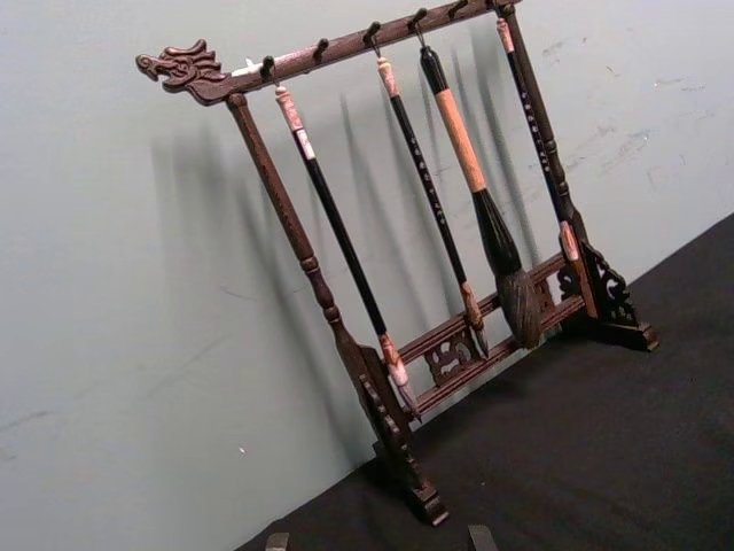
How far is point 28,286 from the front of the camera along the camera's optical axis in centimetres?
41.6

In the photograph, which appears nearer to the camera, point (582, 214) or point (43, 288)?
point (43, 288)

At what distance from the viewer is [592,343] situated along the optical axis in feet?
1.74

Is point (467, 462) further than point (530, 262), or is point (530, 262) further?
point (530, 262)

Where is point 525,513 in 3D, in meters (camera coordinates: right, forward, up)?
(0.135, 0.385, -0.211)

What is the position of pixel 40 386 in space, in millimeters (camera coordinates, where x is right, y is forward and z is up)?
(-309, 422, -111)

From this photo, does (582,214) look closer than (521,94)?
No

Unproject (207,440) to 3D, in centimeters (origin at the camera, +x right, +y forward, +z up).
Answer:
(-16.8, 46.5, -17.7)

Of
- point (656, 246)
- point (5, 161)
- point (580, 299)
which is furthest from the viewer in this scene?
point (656, 246)

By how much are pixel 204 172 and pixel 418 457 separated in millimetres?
368

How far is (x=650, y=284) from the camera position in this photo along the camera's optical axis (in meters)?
0.58

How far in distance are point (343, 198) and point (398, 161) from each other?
0.08 m

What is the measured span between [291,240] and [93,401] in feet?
0.86

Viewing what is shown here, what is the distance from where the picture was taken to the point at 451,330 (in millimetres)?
439

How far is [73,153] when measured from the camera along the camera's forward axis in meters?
0.42

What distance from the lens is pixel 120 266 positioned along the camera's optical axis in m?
0.44

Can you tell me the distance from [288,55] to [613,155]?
46.6cm

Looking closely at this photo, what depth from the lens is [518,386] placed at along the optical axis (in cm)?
51.1

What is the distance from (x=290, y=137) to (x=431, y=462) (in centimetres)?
36.8

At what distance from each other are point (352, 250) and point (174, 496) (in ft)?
1.03

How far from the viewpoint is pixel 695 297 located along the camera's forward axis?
537 mm

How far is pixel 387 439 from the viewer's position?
0.39m

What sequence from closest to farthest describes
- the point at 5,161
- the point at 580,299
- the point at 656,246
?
the point at 5,161 < the point at 580,299 < the point at 656,246
